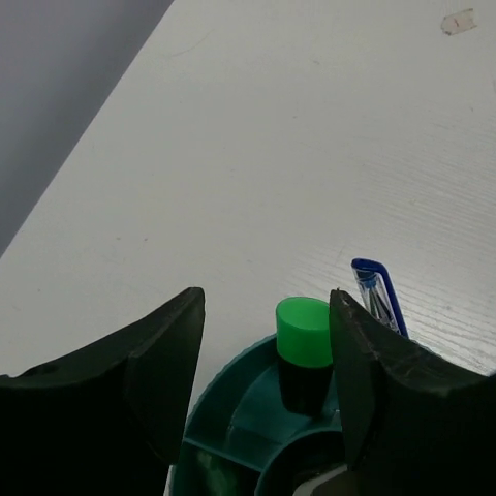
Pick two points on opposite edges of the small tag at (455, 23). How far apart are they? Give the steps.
Real size ≈ 2.8 cm
Opposite edges: (442, 28), (474, 17)
Size in pixels = √((474 − 442)² + (28 − 17)²) = 34 px
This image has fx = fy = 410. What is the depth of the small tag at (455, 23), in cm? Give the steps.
Distance = focal length × real size ÷ size in pixels = 410 × 2.8 ÷ 34 = 33.8 cm
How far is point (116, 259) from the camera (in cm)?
32.4
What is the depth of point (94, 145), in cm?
36.4
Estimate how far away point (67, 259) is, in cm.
33.2
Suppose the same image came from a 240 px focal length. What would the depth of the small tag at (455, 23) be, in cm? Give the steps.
Distance = focal length × real size ÷ size in pixels = 240 × 2.8 ÷ 34 = 19.8 cm
